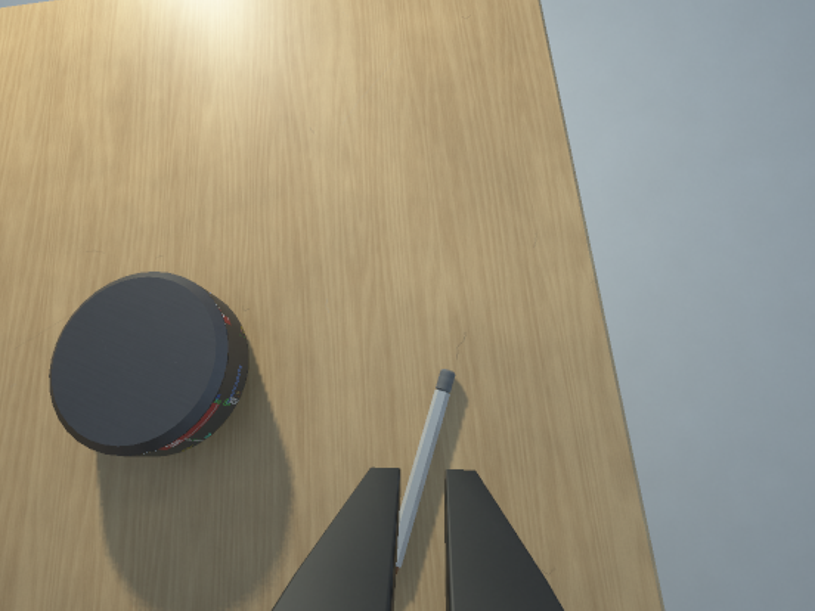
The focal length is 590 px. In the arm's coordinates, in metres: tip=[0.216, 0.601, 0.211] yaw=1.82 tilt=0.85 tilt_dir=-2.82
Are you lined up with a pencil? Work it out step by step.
Pencil: at (423, 461)
Spot straight below the gripper: (449, 472)
Gap right in the picture ≈ -0.011 m
Gap up in the picture ≈ 0.005 m
Picture right, in the arm's axes = (cos(yaw), sin(yaw)) = (cos(1.82), sin(1.82)) = (-0.247, 0.969)
Picture up, in the arm's axes = (-sin(yaw), cos(yaw)) = (-0.969, -0.247)
Move = gap right * picture right + gap up * picture up = -0.011 * (-0.247, 0.969) + 0.005 * (-0.969, -0.247) = (-0.002, -0.012) m
New position = tip + move = (0.216, 0.601) + (-0.002, -0.012) = (0.214, 0.589) m
Distance to move = sqrt((-0.002)^2 + (-0.012)^2) = 0.012 m
Lined up (within 0.02 m)? 0.012 < 0.02, so yes
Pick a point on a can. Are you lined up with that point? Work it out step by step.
Can: at (148, 366)
Spot straight below the gripper: (449, 472)
Gap right in the picture ≈ -0.135 m
Gap up in the picture ≈ 0.042 m
Picture right, in the arm's axes = (cos(yaw), sin(yaw)) = (cos(1.82), sin(1.82)) = (-0.247, 0.969)
Picture up, in the arm's axes = (-sin(yaw), cos(yaw)) = (-0.969, -0.247)
Move = gap right * picture right + gap up * picture up = -0.135 * (-0.247, 0.969) + 0.042 * (-0.969, -0.247) = (-0.007, -0.141) m
New position = tip + move = (0.216, 0.601) + (-0.007, -0.141) = (0.209, 0.460) m
Distance to move = sqrt((-0.007)^2 + (-0.141)^2) = 0.141 m
Lined up (within 0.02 m)? 0.141 >= 0.02, so no
